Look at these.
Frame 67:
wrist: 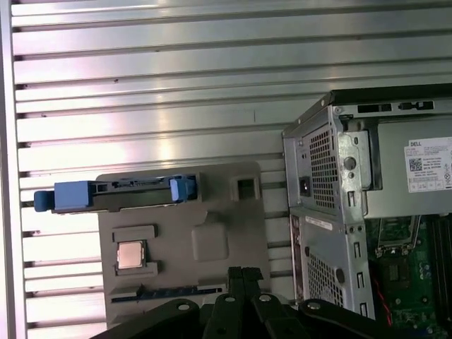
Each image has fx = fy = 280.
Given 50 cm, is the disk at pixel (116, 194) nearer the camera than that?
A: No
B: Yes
B
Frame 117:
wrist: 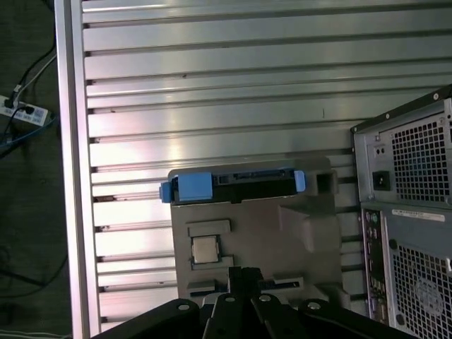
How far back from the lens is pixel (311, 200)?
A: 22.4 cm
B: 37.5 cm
B
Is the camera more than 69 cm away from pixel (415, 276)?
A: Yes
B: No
B
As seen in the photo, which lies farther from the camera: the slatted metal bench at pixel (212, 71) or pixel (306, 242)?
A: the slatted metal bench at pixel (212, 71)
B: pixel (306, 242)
A
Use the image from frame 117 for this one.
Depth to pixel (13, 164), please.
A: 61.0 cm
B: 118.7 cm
B
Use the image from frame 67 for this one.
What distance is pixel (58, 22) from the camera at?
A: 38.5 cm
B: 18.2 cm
A
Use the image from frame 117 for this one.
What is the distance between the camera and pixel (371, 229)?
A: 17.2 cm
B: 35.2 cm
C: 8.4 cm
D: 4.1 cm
B
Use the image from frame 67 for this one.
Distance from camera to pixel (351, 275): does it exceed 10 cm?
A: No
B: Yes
B
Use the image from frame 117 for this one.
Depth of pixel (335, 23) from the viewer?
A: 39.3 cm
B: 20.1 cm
A
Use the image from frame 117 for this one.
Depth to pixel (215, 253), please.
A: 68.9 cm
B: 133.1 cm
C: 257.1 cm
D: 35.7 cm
D
